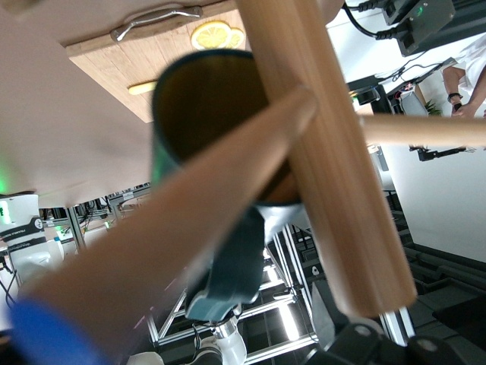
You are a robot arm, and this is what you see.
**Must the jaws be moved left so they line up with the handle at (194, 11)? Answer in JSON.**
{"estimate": true}

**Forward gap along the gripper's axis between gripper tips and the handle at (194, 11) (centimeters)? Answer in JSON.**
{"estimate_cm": 22.8}

